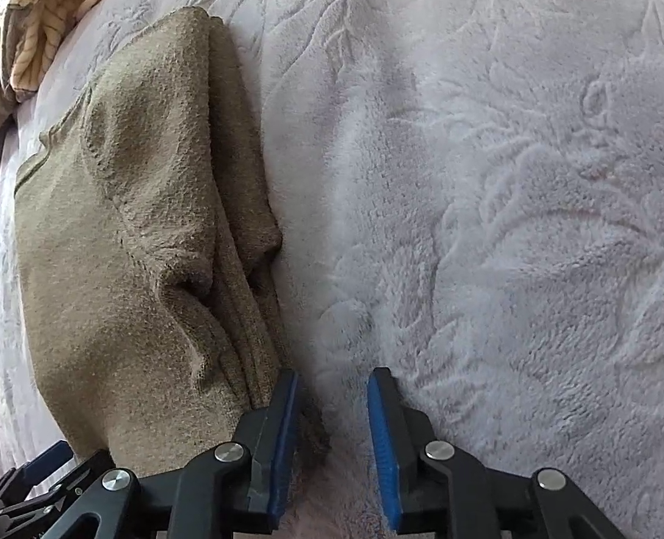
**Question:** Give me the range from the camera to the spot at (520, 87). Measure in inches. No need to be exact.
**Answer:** 4 inches

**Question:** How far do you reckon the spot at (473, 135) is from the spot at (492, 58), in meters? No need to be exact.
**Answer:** 0.03 meters

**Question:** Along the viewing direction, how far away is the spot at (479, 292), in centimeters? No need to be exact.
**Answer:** 10 centimeters

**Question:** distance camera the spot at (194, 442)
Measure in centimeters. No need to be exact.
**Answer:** 13 centimeters

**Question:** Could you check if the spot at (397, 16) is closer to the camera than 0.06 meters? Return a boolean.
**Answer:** false

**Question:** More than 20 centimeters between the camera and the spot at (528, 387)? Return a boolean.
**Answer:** false

